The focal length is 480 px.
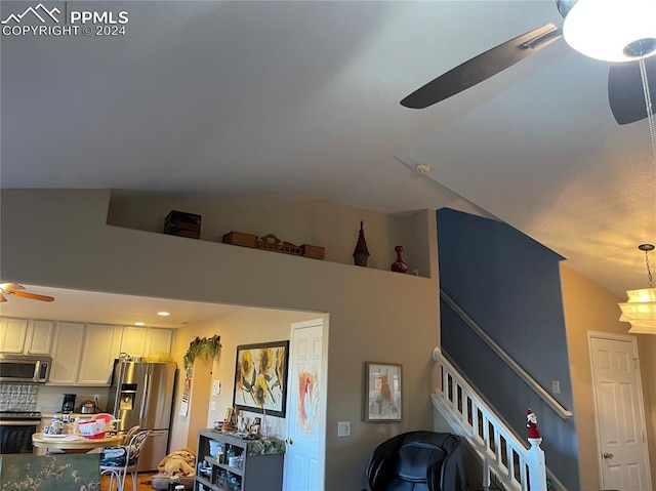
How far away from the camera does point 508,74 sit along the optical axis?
2.89 metres

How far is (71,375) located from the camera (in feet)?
24.2

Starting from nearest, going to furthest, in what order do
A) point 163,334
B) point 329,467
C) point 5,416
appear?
point 329,467 → point 5,416 → point 163,334

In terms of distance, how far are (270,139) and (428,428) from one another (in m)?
3.24

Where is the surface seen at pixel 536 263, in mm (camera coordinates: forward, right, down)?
(5430, 2357, 208)

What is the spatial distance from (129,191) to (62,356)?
4910mm

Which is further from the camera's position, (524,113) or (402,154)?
(402,154)

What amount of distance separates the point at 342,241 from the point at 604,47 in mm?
3736

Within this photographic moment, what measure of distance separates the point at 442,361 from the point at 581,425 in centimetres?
157

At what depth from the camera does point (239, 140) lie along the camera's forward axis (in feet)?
9.87

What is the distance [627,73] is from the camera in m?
1.94

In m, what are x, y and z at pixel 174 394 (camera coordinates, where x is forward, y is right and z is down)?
(7.74, -2.47, 2.39)

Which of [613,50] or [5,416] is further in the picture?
[5,416]

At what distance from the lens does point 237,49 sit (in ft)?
6.76

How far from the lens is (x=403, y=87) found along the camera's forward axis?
2779 millimetres

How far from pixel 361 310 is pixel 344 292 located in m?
0.24

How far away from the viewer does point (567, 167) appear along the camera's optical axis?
3.77 m

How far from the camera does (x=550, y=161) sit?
375cm

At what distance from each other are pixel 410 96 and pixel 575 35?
596 mm

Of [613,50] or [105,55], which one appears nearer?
[613,50]

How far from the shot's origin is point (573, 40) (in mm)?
1468

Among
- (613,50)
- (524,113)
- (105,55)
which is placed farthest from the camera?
(524,113)

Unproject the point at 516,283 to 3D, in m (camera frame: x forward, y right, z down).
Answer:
(5.66, 2.22, 0.45)
